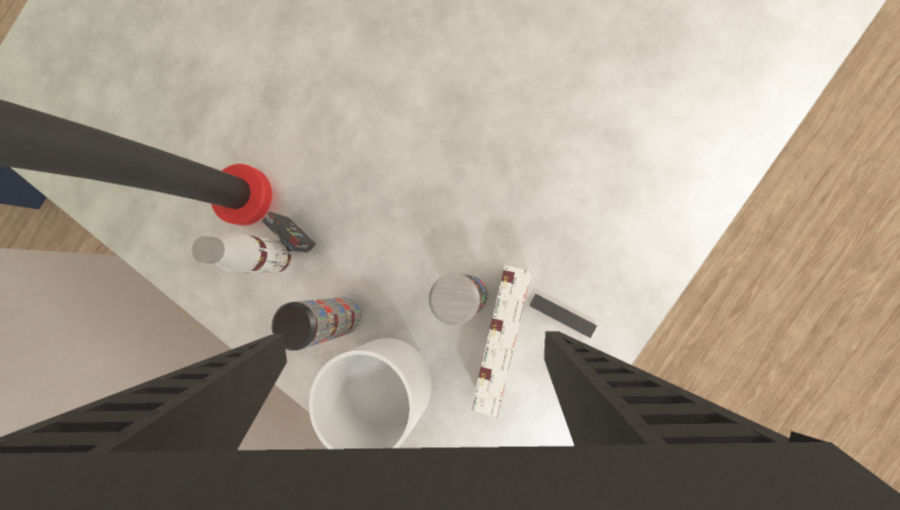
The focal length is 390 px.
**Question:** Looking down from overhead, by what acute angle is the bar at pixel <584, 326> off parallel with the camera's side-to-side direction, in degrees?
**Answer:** 28 deg

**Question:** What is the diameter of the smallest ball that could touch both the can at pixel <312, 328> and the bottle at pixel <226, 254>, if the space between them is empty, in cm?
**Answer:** 7.8 cm

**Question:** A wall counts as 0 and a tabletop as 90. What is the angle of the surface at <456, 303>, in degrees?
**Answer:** 90 deg

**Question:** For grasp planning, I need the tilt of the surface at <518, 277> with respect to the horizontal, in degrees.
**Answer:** 0 deg

